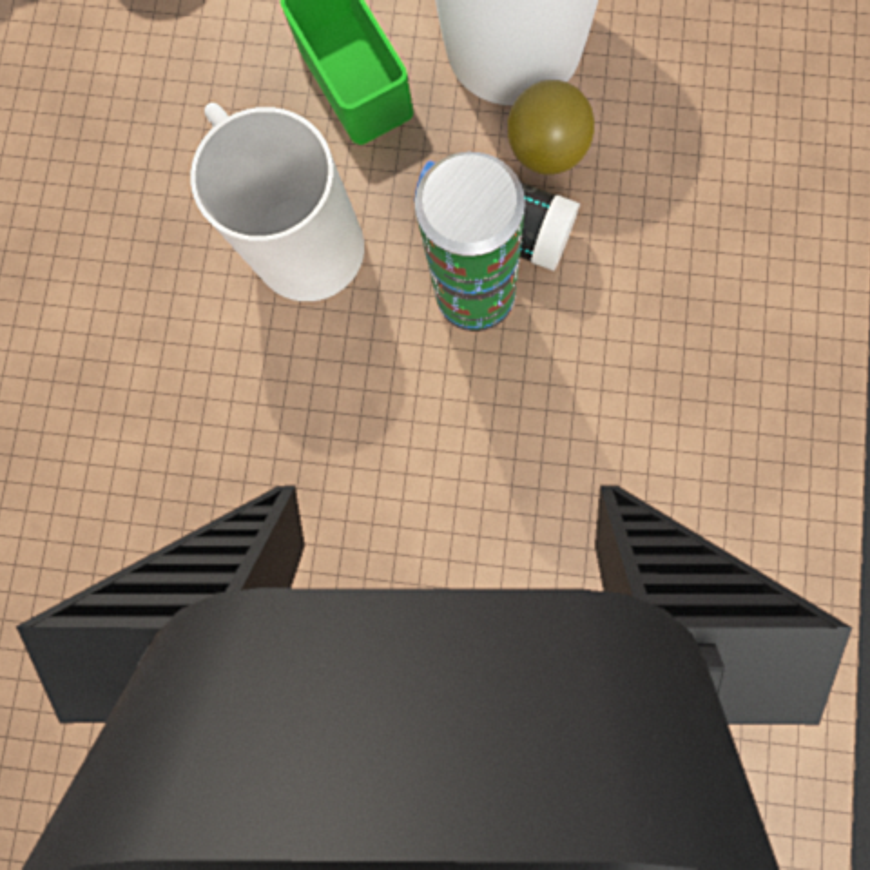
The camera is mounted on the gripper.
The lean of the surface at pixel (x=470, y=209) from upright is 90°.
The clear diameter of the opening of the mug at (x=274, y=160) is 3 in.
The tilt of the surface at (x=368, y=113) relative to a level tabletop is 90°.
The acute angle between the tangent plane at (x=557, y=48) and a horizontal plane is 86°.
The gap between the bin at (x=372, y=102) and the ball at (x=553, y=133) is 3 in.
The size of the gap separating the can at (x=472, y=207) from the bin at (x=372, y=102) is 4 in.
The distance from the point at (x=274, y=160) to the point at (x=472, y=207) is 7 in.
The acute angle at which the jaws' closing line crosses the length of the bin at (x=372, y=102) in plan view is 60°.
